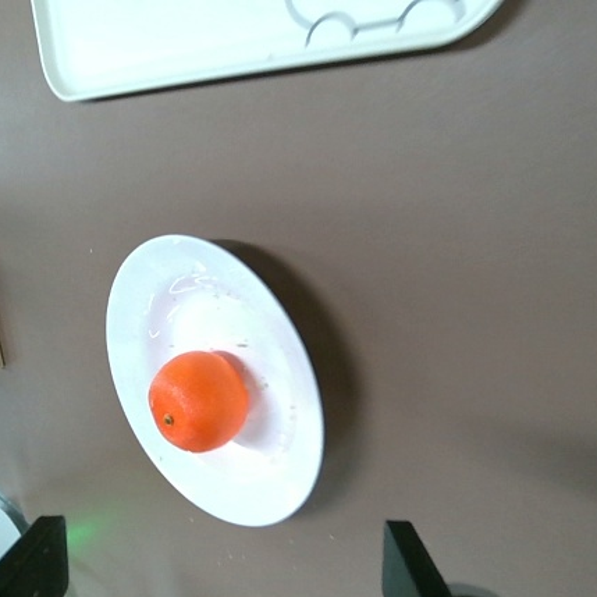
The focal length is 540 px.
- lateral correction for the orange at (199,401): Left
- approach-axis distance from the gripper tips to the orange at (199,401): 8.0 in
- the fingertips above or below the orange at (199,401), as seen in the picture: Below
